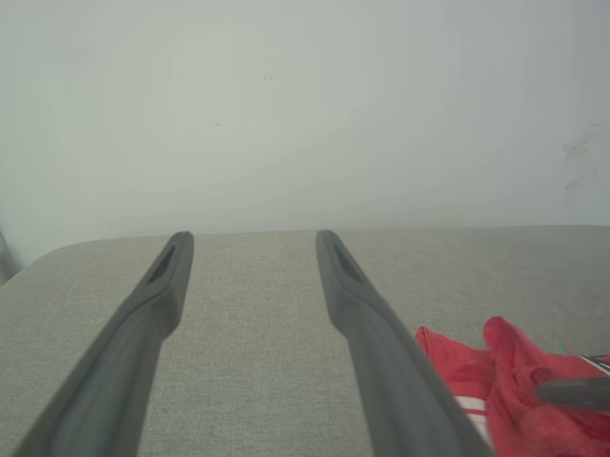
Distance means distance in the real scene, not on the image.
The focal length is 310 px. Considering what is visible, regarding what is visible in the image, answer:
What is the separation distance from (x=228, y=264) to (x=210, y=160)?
0.33 meters

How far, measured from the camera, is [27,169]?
0.62 meters

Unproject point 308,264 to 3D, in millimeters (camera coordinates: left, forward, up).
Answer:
(-4, 436, -48)

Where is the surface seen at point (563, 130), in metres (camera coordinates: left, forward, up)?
(-0.596, 0.762, 0.227)

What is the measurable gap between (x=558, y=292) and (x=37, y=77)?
92.8 cm

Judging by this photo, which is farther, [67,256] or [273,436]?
[67,256]

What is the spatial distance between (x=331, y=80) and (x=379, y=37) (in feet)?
0.40

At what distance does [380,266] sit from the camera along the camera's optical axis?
0.44m

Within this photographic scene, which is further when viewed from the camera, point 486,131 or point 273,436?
point 486,131

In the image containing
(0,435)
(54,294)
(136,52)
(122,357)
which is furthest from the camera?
(136,52)

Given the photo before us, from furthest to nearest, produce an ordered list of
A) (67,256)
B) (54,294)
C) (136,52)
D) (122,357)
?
1. (136,52)
2. (67,256)
3. (54,294)
4. (122,357)

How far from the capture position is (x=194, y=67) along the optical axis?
22.95 inches

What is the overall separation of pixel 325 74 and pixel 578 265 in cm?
52.1

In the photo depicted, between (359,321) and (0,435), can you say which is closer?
(359,321)

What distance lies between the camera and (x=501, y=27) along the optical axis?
0.64 metres

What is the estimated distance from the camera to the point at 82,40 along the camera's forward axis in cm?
53.0

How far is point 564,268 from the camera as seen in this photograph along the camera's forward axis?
45.1 centimetres

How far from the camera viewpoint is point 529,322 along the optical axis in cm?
35.0

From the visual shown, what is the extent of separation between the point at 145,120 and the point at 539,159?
35.59 inches

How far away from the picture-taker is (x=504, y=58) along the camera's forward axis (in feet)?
2.20

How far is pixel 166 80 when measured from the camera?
585 mm

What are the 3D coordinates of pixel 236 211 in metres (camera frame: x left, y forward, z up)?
(0.162, 0.722, 0.041)

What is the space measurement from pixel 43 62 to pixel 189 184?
14.56 inches
